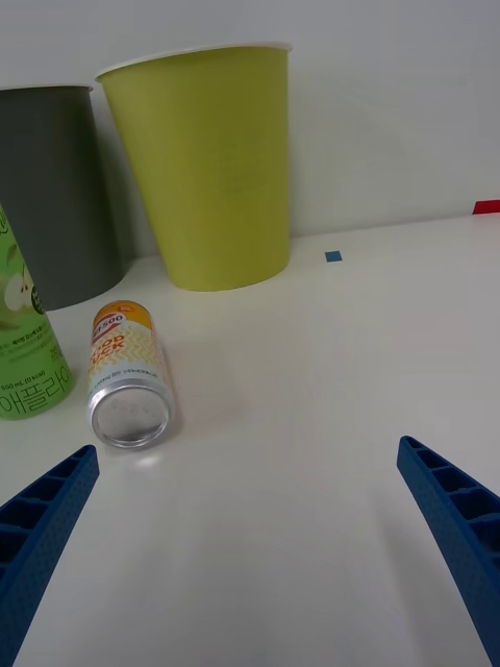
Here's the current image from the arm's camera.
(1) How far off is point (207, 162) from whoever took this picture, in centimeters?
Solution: about 39.8 cm
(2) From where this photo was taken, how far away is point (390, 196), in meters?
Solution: about 0.589 m
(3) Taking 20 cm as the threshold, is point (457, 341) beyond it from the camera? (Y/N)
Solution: Y
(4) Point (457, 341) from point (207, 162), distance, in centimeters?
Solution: about 27.9 cm
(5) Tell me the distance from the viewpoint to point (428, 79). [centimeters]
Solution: about 51.6 cm
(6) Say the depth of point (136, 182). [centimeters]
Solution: about 44.7 cm
